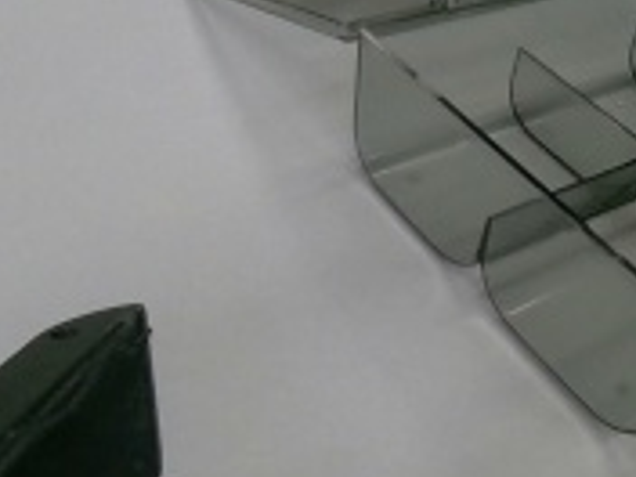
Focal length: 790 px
Tell me how far into the scene pixel (175, 337) sits, measured from the camera. Use meters. Just the number. -> 0.190
For my depth test, please say which of pixel (243, 265) and pixel (37, 34) is the farther object. -> pixel (37, 34)
What is the range offset of pixel (37, 5) behind pixel (475, 99)? Use meters. Just the number. -> 0.041
From where this photo was taken, how far away is pixel (486, 457)? Use meters. Just the number. -> 0.169
Let me know the depth of pixel (612, 240). Use meters. Just the number. -> 0.219
Any idea how far pixel (37, 5) is from pixel (612, 240)? Use meters. Just the number. -> 0.214
